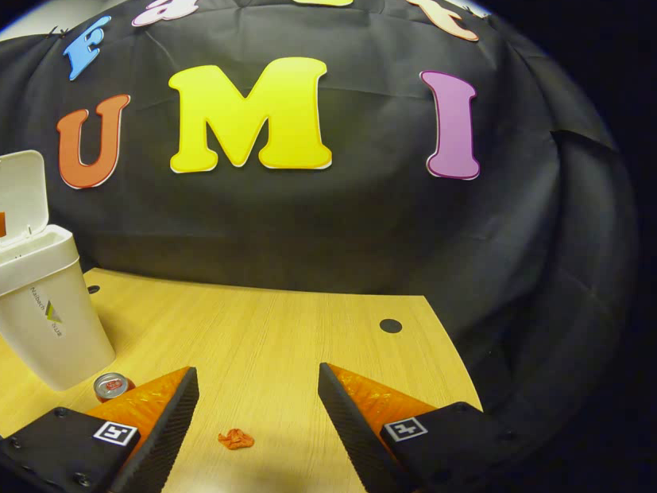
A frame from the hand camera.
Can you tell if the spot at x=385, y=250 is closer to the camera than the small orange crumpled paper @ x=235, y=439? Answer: No
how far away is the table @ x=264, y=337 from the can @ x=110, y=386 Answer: 12 inches
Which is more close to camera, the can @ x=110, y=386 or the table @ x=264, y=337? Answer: The can
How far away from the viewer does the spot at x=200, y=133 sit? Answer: 18 inches
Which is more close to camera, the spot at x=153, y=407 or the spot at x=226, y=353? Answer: The spot at x=153, y=407
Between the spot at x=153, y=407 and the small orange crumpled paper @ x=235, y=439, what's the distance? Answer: 11 inches
